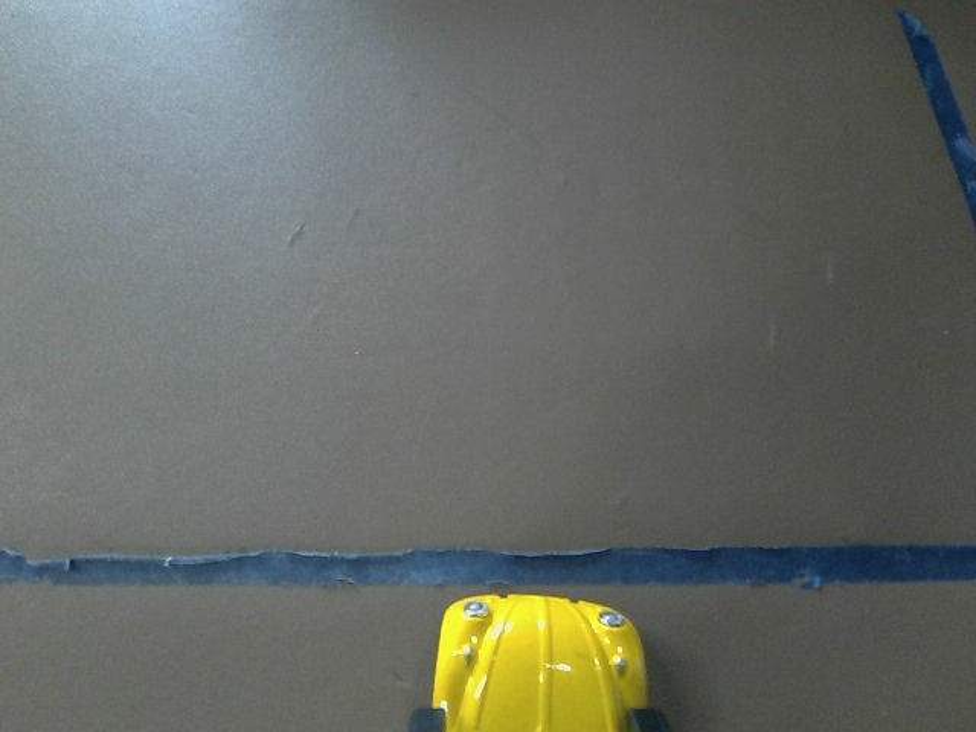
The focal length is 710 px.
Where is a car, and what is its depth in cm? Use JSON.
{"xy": [526, 662], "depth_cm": 14.8}
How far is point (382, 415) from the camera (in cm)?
20.9
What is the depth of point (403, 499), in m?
0.199
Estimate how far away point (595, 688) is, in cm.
14.5
